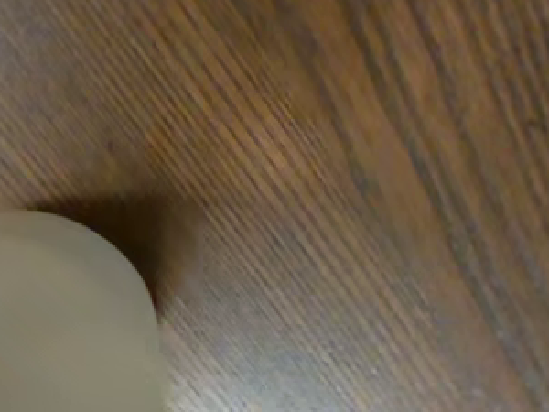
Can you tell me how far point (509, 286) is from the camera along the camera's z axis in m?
0.131

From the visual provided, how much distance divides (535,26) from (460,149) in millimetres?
25

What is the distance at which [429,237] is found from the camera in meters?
0.128

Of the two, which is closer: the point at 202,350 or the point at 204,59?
the point at 204,59

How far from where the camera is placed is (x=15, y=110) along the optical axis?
0.396 ft

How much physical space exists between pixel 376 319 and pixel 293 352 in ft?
0.066

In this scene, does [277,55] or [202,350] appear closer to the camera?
[277,55]

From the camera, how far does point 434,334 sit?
135mm

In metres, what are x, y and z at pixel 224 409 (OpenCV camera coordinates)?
(-0.013, 0.050, 0.143)

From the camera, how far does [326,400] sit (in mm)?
142

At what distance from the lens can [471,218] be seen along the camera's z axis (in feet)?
0.416

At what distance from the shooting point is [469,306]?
13.3cm

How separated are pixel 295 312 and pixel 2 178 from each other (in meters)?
0.072

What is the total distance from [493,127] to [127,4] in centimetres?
7.4

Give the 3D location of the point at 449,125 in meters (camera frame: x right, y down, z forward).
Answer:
(0.033, -0.015, 0.121)

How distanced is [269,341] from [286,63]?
62 mm

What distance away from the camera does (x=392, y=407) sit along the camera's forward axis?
142 millimetres

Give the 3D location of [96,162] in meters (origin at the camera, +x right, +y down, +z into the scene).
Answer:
(-0.038, -0.009, 0.124)

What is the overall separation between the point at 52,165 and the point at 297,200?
0.174 feet

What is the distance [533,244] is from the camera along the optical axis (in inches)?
5.05
